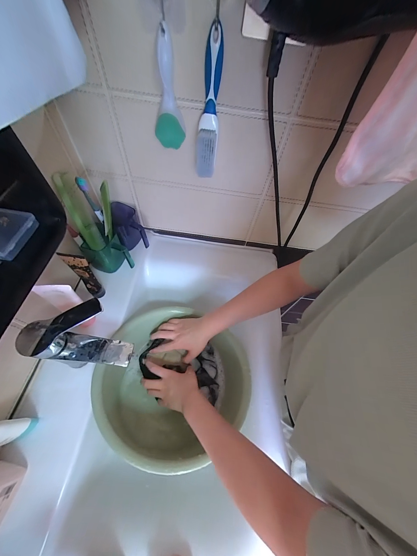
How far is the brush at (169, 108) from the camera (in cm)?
31.5
